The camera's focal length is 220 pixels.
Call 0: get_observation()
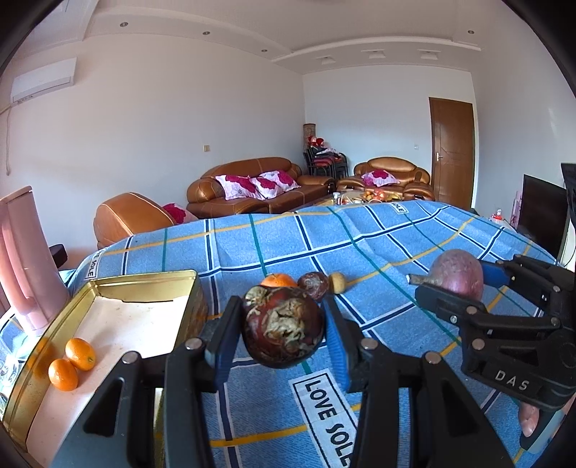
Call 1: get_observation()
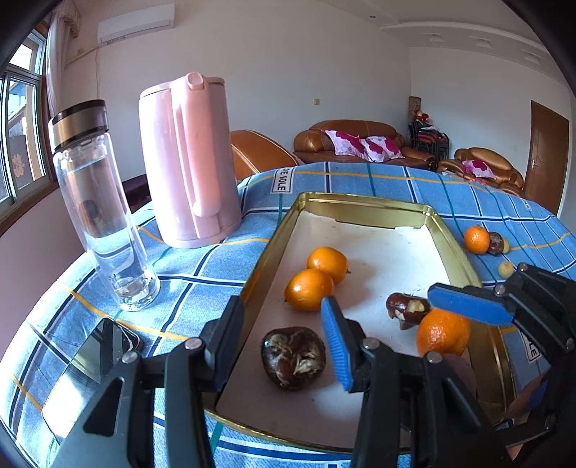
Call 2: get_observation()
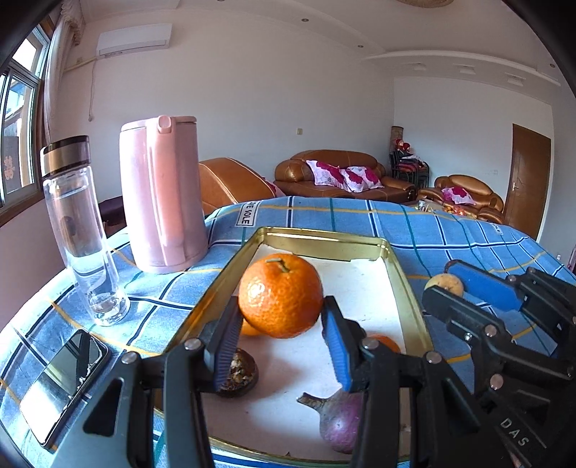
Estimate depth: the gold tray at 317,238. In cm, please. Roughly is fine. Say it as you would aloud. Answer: thirty-three centimetres
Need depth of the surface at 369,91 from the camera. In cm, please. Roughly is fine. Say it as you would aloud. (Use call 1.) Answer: two hundred sixty-four centimetres
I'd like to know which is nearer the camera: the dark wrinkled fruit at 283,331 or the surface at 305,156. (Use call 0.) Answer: the dark wrinkled fruit at 283,331
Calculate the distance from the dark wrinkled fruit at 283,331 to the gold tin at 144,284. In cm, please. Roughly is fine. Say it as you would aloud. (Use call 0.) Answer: twenty-five centimetres
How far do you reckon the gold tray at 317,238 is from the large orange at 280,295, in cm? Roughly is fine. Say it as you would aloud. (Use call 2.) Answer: twenty-four centimetres
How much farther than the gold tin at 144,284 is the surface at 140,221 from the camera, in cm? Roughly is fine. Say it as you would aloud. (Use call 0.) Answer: seventy-six centimetres
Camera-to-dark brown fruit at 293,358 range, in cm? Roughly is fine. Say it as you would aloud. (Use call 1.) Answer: twelve centimetres
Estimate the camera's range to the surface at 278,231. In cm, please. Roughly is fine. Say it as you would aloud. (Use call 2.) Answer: thirty-three centimetres
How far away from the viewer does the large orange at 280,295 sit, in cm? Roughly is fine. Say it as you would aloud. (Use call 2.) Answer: ten centimetres
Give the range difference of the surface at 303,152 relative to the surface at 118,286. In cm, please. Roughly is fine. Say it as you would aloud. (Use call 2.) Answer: two hundred fifty-two centimetres
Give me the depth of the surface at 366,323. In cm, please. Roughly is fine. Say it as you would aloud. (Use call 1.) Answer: seventeen centimetres
